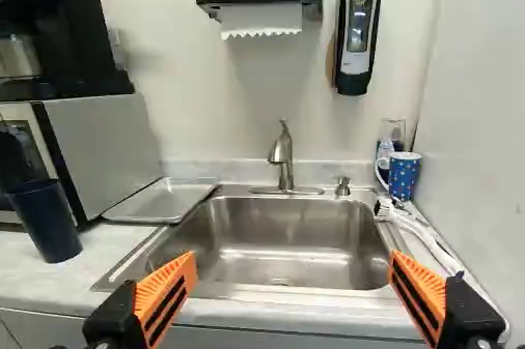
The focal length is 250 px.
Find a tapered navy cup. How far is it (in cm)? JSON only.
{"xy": [45, 224], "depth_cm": 49.2}
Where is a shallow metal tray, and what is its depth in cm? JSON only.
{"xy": [165, 202], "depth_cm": 80.0}
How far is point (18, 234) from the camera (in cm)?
62.9
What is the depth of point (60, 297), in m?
0.443
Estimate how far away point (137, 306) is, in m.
0.122
